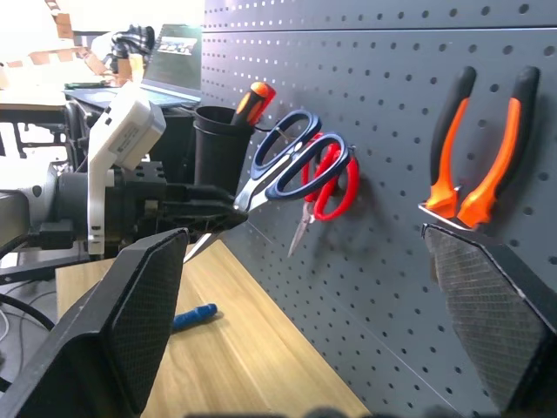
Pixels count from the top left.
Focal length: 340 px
Of the spot at pixel (154, 138) and the spot at pixel (299, 406), nearest the camera position is the spot at pixel (154, 138).
Of the spot at pixel (522, 64) and the spot at pixel (359, 234), nearest the camera position is the spot at pixel (522, 64).
Of the spot at pixel (425, 334) and the spot at pixel (546, 248), nearest the camera position is the spot at pixel (546, 248).
Measured in 3D, the distance from the spot at pixel (187, 361) to the spot at pixel (425, 334) is 28.2 centimeters.
The spot at pixel (187, 361) is at a depth of 42.5 centimeters.
